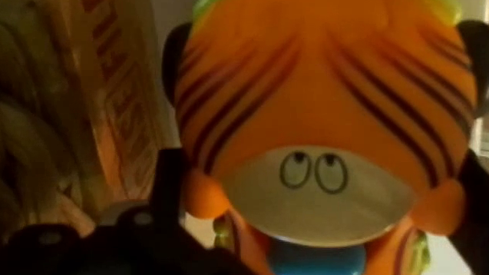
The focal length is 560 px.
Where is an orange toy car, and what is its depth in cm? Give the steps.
Position in the image: (332, 80)
Edge pixels: (192, 22), (462, 208)
Size in pixels = √((462 - 192)² + (208 - 22)²) = 328 px
Physical size ≈ 8.3 cm
Depth = focal length × physical size / size in pixels = 560 × 8.3 / 328 = 14.2 cm
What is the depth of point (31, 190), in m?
0.13
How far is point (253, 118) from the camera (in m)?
0.14
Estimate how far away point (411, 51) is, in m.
0.13
